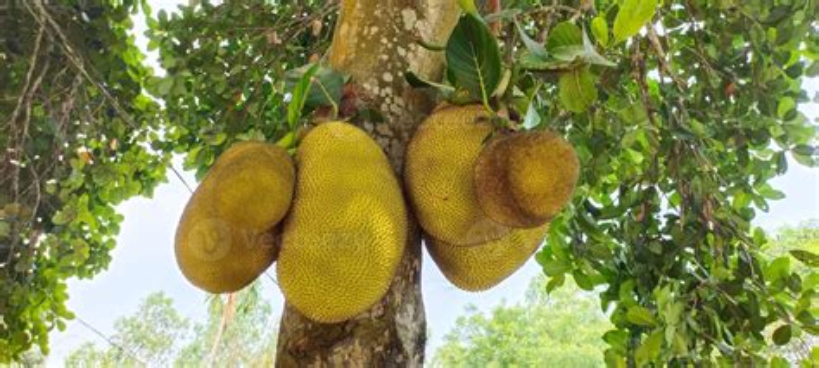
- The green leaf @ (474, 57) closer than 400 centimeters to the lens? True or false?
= true
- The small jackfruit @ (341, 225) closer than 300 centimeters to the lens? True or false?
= true
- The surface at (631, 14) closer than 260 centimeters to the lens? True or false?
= true
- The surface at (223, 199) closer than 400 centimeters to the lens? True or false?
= true
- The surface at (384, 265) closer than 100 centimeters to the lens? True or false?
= false
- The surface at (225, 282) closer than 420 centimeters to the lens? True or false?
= true
